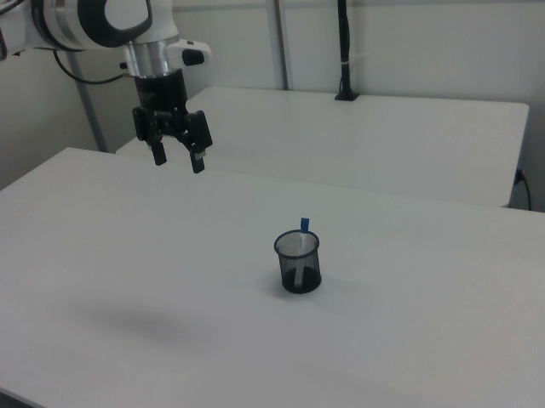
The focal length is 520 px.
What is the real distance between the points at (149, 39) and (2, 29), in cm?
19.0
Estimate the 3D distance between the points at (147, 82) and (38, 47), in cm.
15.6
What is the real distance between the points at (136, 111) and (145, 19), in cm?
19.7
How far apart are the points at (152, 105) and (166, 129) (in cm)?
5.6
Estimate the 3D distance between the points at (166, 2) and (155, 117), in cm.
18.6
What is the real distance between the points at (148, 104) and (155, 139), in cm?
9.9
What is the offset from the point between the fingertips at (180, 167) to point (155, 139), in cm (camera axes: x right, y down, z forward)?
-4.3, -4.7, 0.3
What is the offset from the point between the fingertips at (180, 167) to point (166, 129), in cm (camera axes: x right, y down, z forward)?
-1.5, -5.9, -4.2
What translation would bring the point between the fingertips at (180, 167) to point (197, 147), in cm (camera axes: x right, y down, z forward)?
4.0, -2.6, -7.0
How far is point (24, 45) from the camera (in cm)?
70.7
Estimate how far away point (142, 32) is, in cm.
72.9
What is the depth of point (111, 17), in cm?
66.8
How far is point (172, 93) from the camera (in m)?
0.801
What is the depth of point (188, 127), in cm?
85.1
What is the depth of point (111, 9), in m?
0.666
